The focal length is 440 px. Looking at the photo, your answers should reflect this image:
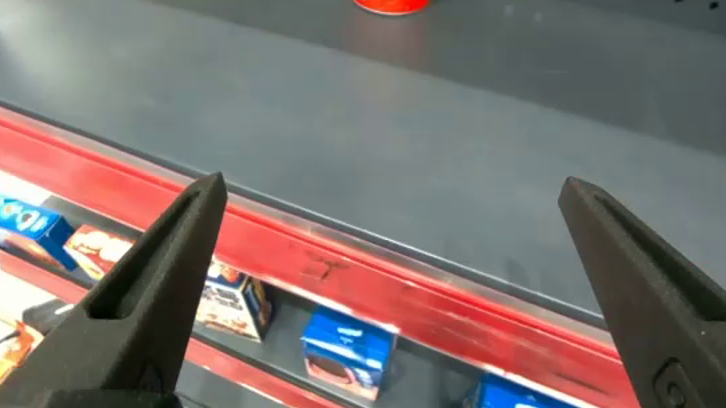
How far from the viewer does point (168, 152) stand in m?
0.251

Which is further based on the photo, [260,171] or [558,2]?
[558,2]

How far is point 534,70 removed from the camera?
31.5cm

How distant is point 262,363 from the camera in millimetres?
585

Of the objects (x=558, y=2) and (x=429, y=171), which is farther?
(x=558, y=2)

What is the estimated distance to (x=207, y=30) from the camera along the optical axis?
1.084 ft

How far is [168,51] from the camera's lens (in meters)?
0.312

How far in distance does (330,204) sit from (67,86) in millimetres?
199

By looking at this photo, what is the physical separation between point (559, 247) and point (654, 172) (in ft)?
0.303

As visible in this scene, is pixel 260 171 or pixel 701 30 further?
pixel 701 30

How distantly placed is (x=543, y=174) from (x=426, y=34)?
0.154 meters

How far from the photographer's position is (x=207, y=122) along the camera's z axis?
26.7 cm

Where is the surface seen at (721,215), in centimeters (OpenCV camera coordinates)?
(19.9, 0.6, 23.9)

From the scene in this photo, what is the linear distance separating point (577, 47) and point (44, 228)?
2.235 feet

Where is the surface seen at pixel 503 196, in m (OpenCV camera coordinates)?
(0.078, -0.004, 0.241)

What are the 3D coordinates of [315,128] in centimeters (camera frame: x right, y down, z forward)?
(-2.9, -4.6, 26.8)

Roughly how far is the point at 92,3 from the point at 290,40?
0.169m

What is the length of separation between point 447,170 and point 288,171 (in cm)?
9.1

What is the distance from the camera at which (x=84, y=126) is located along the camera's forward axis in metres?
0.262

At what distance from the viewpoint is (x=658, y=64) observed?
0.326m

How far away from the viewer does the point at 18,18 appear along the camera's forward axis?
0.331 m
